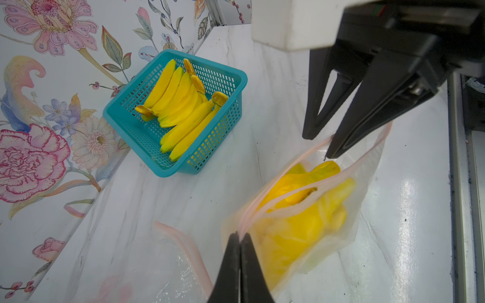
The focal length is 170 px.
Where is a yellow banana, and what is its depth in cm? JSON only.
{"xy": [159, 90], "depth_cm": 49.3}
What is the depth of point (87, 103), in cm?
43.6
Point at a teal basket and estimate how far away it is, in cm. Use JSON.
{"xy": [221, 78], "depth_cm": 41.5}
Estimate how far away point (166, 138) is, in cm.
37.4
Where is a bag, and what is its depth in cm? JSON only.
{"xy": [159, 273], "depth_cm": 32.7}
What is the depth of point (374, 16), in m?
0.100
